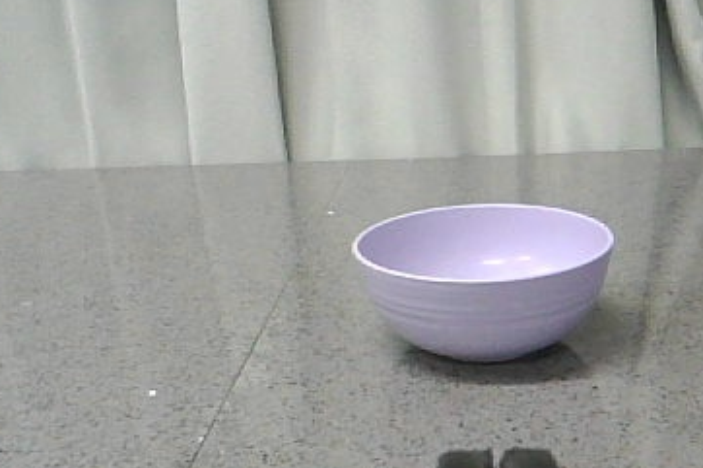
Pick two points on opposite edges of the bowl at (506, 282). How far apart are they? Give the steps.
True size: about 11.4 cm
Endpoints: (366, 282), (602, 282)
Apparent size = 602 - 366 = 236 px
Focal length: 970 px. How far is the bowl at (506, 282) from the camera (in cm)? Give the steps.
Depth = focal length * true size / apparent size = 970 * 11.4 / 236 = 46.9 cm
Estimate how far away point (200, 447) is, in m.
0.42
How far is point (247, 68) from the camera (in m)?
0.94
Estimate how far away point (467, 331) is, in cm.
45.3
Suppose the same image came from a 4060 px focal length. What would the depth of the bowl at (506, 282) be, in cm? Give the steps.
Depth = focal length * true size / apparent size = 4060 * 11.4 / 236 = 196.1 cm
